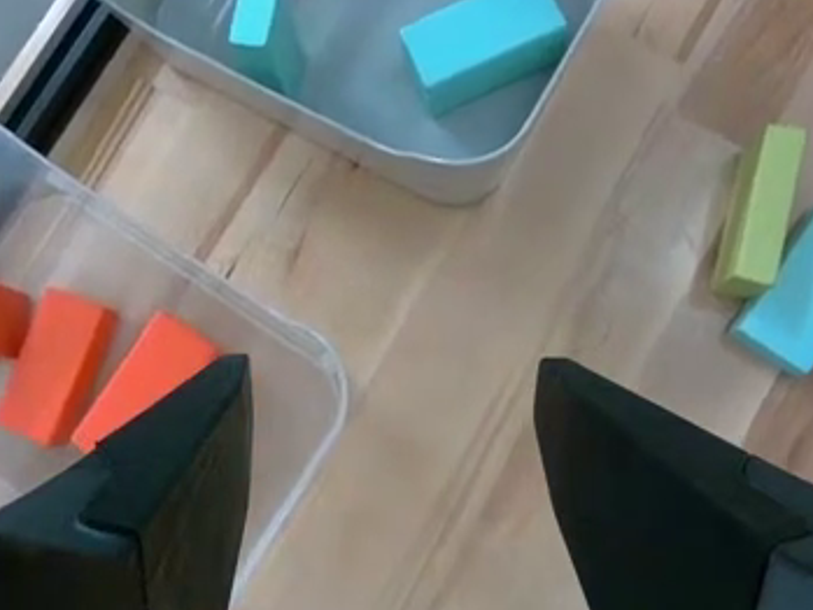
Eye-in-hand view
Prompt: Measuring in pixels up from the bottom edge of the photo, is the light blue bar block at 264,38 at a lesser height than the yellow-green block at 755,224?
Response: no

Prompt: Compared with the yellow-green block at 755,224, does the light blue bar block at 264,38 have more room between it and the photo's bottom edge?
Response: yes

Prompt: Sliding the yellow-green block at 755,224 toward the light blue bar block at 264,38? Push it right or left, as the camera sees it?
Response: left

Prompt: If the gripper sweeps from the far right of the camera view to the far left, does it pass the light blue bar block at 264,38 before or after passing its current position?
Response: after

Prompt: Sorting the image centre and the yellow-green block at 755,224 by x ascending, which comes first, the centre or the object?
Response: the centre

